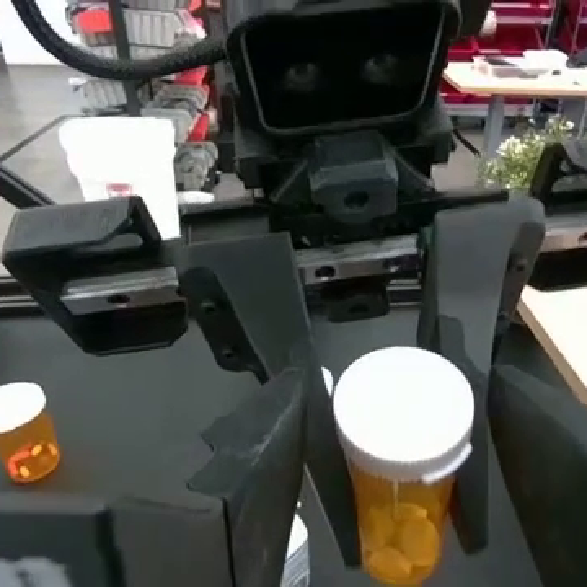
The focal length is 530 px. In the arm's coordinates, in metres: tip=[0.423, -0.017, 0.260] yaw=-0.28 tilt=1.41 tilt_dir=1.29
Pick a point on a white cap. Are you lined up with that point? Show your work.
White cap: pixel (403, 398)
Going straight down, the gripper lands at: (397, 385)
Gap right in the image ≈ 0.000 m
Gap up in the image ≈ -0.008 m
Image right, in the arm's axes = (cos(yaw), sin(yaw)) = (cos(-0.28), sin(-0.28)) = (0.961, -0.276)
Image up, in the arm's axes = (-sin(yaw), cos(yaw)) = (0.276, 0.961)
Move = gap right × image right + gap up × image up = 0.000 × (0.961, -0.276) + (-0.008) × (0.276, 0.961) = (-0.002, -0.008) m
Goal = tip + move = (0.423, -0.017) + (-0.002, -0.008) = (0.421, -0.025) m
Distance to move = √((-0.002)² + (-0.008)²) = 0.008 m
Lined up (within 0.02 m)? 0.008 < 0.02, so yes
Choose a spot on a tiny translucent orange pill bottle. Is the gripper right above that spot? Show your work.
Tiny translucent orange pill bottle: pixel (12, 418)
Going straight down, the gripper lands at: (397, 385)
Gap right in the image ≈ -0.253 m
Gap up in the image ≈ 0.199 m (measured parallel to the ground, though from here the point appears below the landing spot)
Image right, in the arm's axes = (cos(yaw), sin(yaw)) = (cos(-0.28), sin(-0.28)) = (0.961, -0.276)
Image up, in the arm's axes = (-sin(yaw), cos(yaw)) = (0.276, 0.961)
Move = gap right × image right + gap up × image up = -0.253 × (0.961, -0.276) + 0.199 × (0.276, 0.961) = (-0.188, 0.261) m
Goal = tip + move = (0.423, -0.017) + (-0.188, 0.261) = (0.235, 0.244) m
Distance to move = √((-0.188)² + 0.261²) = 0.322 m
Lined up (within 0.02 m)? 0.322 ≥ 0.02, so no
